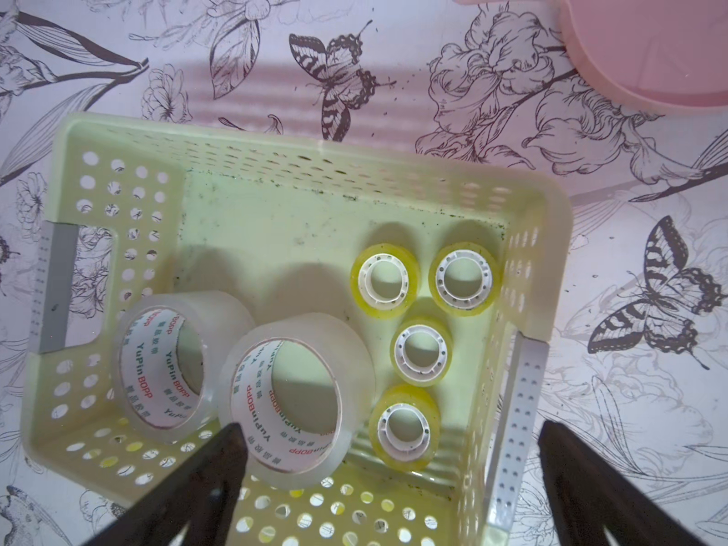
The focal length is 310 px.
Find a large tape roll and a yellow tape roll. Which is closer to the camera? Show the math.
Large tape roll: at (166, 404), depth ≈ 24.0 cm
Yellow tape roll: at (406, 456), depth ≈ 21.1 cm
Compare the depths: 21.1 < 24.0
Answer: yellow tape roll
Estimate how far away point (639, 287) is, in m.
0.195
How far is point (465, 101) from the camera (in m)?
0.217
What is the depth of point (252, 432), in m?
0.215
